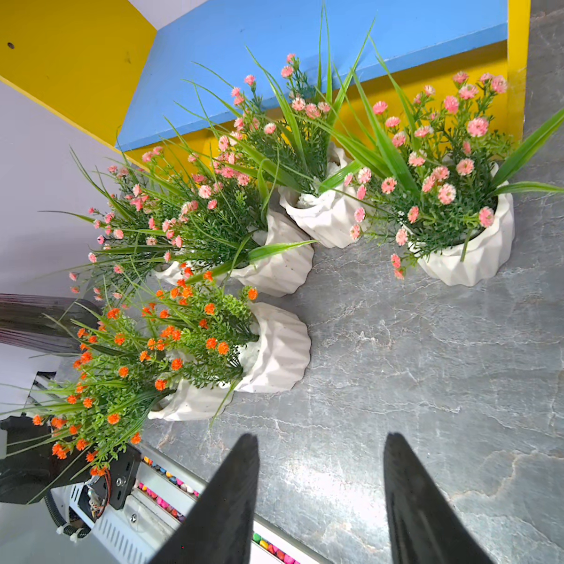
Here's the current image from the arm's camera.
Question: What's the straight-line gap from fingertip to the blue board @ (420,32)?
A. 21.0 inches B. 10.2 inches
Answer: B

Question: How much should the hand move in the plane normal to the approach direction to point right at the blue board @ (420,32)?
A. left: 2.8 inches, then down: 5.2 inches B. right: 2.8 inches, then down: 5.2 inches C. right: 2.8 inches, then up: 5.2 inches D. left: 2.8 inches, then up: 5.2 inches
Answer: C

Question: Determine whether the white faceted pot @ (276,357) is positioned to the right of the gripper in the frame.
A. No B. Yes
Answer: A

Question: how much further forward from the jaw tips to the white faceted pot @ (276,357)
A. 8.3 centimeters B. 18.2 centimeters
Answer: B

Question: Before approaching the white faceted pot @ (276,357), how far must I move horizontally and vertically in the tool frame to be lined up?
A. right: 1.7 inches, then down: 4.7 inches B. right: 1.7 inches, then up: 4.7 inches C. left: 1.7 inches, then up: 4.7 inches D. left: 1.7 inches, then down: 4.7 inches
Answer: D

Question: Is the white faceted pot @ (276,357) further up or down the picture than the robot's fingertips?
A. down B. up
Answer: B

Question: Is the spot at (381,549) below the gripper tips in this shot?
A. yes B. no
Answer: A

